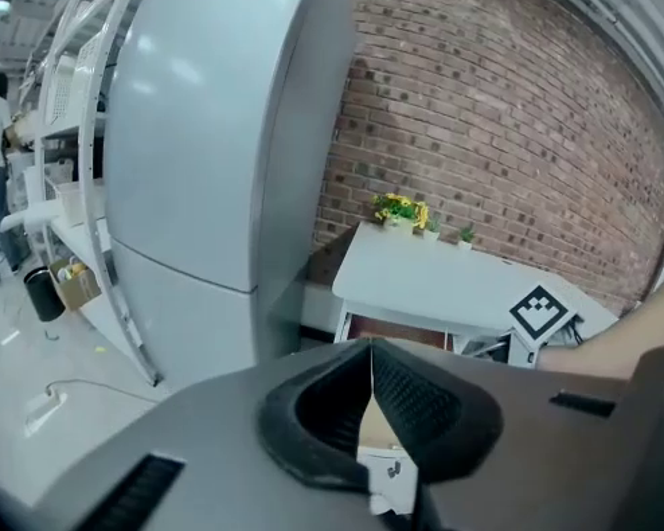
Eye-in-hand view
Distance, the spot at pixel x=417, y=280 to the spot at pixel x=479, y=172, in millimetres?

About 650 millimetres

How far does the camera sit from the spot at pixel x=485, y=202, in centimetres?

About 72.6 centimetres

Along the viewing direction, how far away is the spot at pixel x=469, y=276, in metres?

About 0.542 metres

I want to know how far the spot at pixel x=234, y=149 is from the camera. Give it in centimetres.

About 27.9 centimetres

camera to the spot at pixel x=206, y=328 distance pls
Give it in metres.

About 0.469 metres

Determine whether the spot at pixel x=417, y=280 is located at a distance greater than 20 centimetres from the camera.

Yes

